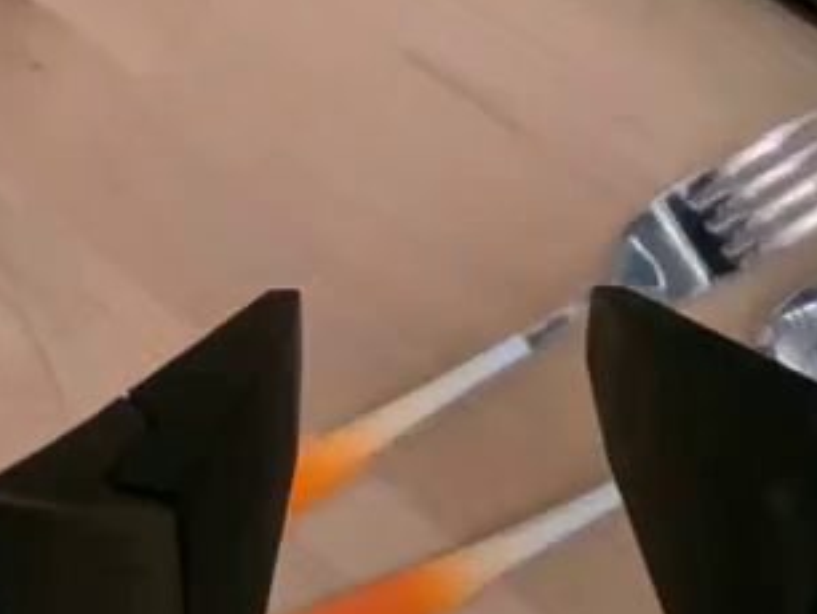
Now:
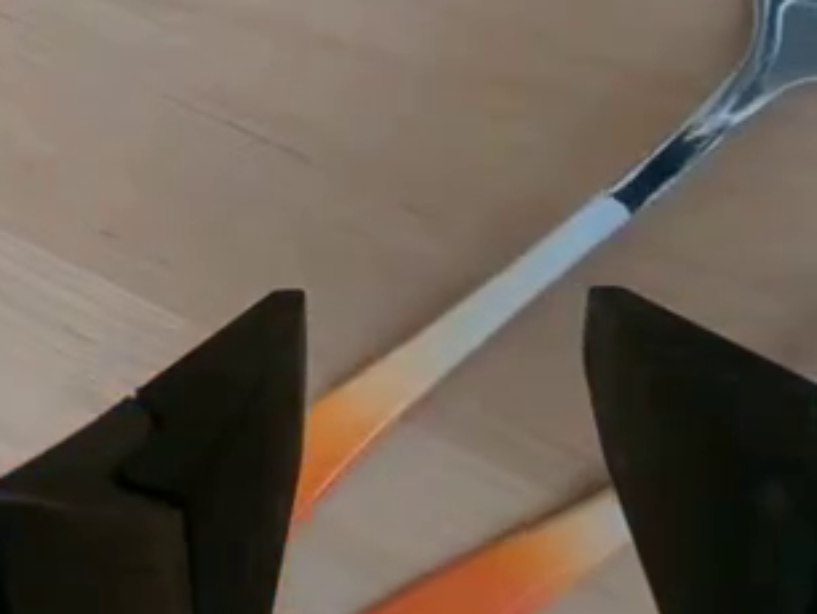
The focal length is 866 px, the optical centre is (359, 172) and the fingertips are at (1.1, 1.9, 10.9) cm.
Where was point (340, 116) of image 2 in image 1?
[369, 260]
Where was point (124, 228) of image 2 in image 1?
[215, 296]
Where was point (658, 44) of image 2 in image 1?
[561, 258]
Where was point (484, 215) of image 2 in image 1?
[443, 334]
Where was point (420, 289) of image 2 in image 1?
[393, 379]
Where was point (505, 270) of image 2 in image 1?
[451, 372]
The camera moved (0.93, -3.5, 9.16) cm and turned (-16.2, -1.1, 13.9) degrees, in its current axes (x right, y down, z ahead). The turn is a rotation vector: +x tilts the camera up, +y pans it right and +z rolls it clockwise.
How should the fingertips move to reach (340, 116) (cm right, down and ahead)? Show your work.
Match in image 1: (369, 260)
Lens distortion: small
With the camera's turn undone = (369, 260) rotated by (16.2, 1.1, -13.9) degrees = (377, 8)
Shift in y = 8 − 116 = -108 px
Pixels from centre = 8 − 172 = -164 px
Depth = (focal length × move down − pixels from centre × move ahead) / shift = (866 × (-3.5) − (-164) × 9.16) / (-108) = (-3031 − (-1502.24)) / (-108) = -1528.76 / (-108) = 14.2 cm
Right of the camera = (x − centre x) × depth / focal length = (340 − 359) × 14.2 / 866 = -0.3 cm
Down from the camera = (y − centre y) × depth / focal length = (116 − 172) × 14.2 / 866 = -0.9 cm
From the fingertips = (right, down, depth) − fingertips = (-0.3, -0.9, 14.2) − (1.1, 1.9, 10.9) = (-1.4, -2.8, 3.3) cm
Is that point where the fingertips would close? no
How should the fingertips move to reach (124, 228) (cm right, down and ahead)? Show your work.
Match in image 1: (215, 296)
Lens distortion: small
With the camera's turn undone = (215, 296) rotated by (16.2, 1.1, -13.9) degrees = (237, 81)
Shift in y = 81 − 228 = -147 px
Pixels from centre = 81 − 172 = -91 px
Depth = (focal length × move down − pixels from centre × move ahead) / shift = (866 × (-3.5) − (-91) × 9.16) / (-147) = (-3031 − (-833.56)) / (-147) = -2197.44 / (-147) = 14.9 cm
Right of the camera = (x − centre x) × depth / focal length = (124 − 359) × 14.9 / 866 = -4.0 cm
Down from the camera = (y − centre y) × depth / focal length = (228 − 172) × 14.9 / 866 = 1.0 cm
From the fingertips = (right, down, depth) − fingertips = (-4.0, 1.0, 14.9) − (1.1, 1.9, 10.9) = (-5.1, -0.9, 4.0) cm
Is that point where the fingertips would close? no
